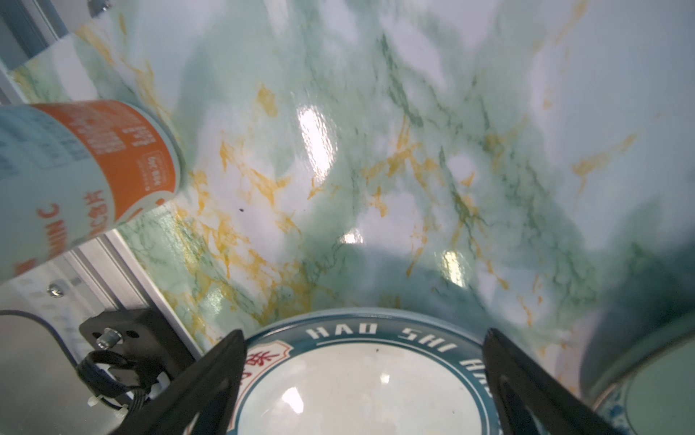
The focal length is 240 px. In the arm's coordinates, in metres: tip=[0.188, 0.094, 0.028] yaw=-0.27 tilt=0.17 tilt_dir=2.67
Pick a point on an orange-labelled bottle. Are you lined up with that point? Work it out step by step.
Orange-labelled bottle: at (86, 161)
Where the gripper would land: (367, 290)
Error right in the picture ≈ -0.085 m
Error up in the picture ≈ 0.066 m
Picture right, in the arm's axes = (cos(yaw), sin(yaw)) = (cos(-0.27), sin(-0.27)) = (0.964, -0.267)
Picture up, in the arm's axes = (-sin(yaw), cos(yaw)) = (0.267, 0.964)
Move = error right · picture right + error up · picture up = -0.085 · (0.964, -0.267) + 0.066 · (0.267, 0.964) = (-0.064, 0.086) m
Target = tip + move = (0.188, 0.094) + (-0.064, 0.086) = (0.124, 0.180) m
Distance to move = √((-0.064)² + 0.086²) = 0.107 m
Lined up (within 0.02 m)? 0.107 ≥ 0.02, so no
